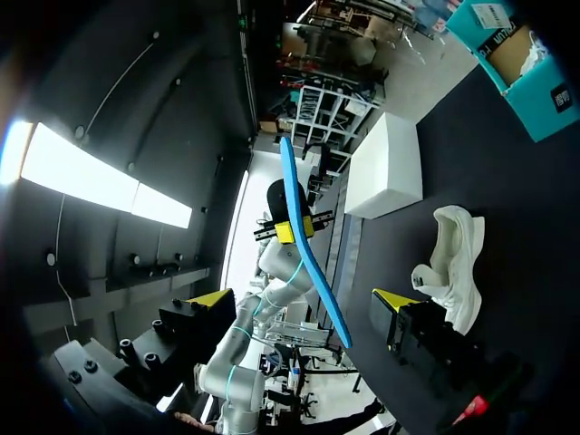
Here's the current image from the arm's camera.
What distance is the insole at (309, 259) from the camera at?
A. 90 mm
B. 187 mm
B
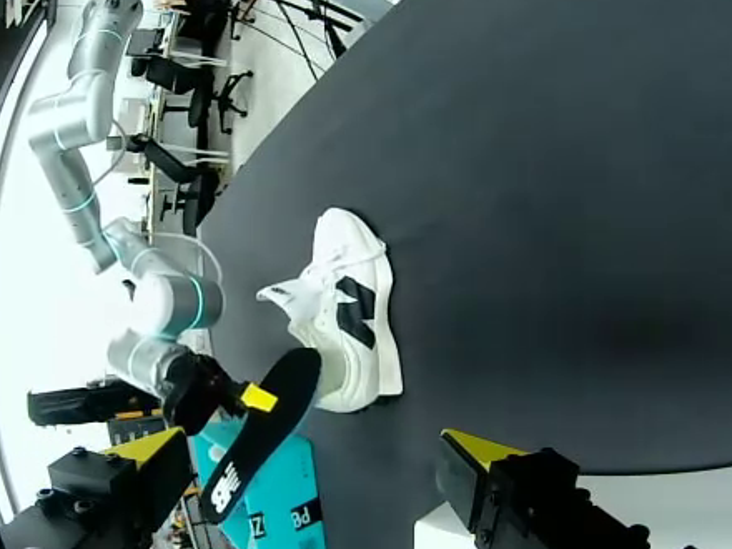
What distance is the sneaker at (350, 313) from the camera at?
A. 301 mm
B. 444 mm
B
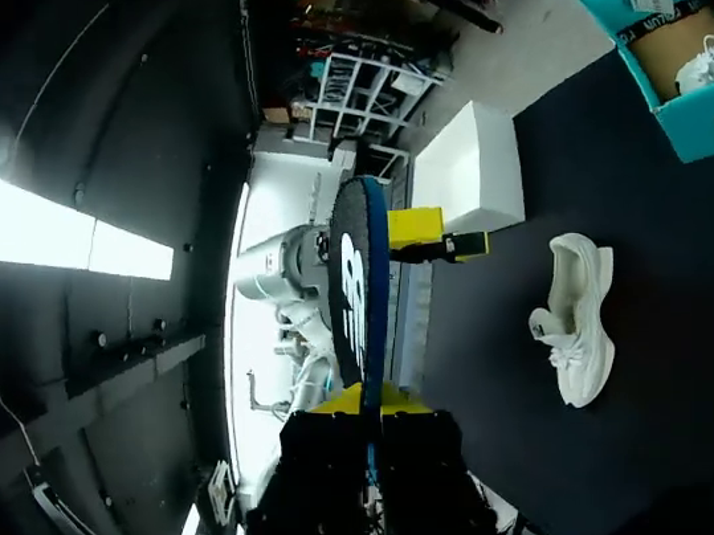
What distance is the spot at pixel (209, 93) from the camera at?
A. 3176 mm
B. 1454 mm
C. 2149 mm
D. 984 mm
A
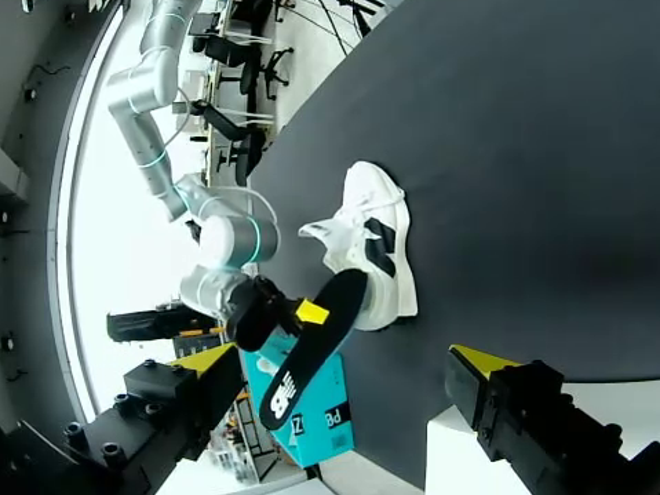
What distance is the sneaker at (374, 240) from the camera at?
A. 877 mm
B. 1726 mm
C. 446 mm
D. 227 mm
C
